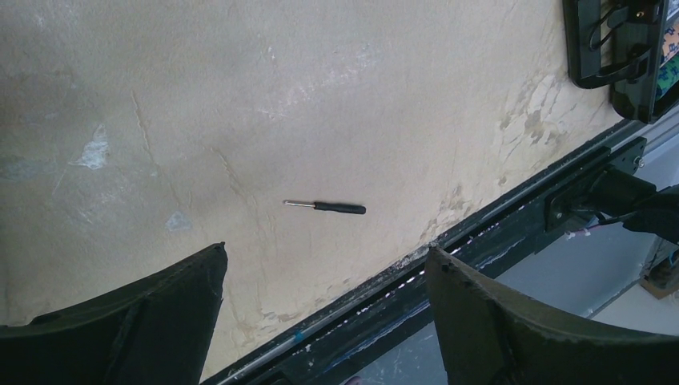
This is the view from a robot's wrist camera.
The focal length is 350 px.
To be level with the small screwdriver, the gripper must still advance 12.2 centimetres.
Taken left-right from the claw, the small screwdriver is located 1.6 centimetres to the right.
